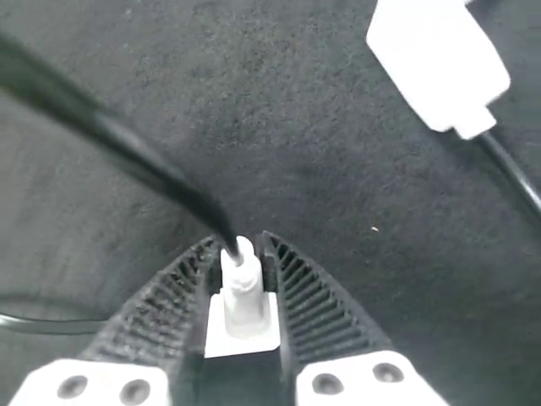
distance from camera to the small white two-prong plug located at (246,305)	4.8 in
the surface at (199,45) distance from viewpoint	6.7 in
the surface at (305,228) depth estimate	5.9 in
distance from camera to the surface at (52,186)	6.9 in
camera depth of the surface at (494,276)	5.3 in
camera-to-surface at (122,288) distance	6.3 in
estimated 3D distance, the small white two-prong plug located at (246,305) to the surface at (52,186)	4.4 in
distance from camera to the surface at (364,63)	6.0 in
